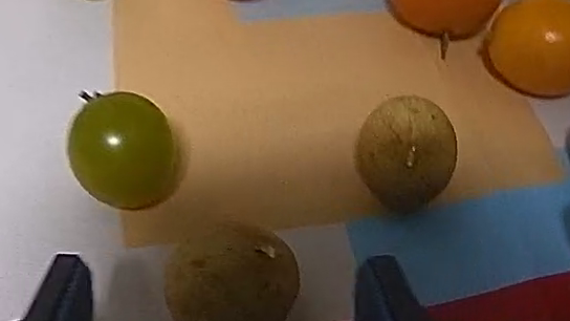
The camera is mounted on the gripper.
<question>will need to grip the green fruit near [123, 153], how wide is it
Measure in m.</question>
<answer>0.026 m</answer>
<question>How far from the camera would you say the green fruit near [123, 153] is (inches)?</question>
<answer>5.9 in</answer>
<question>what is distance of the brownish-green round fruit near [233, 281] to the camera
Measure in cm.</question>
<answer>12.7 cm</answer>
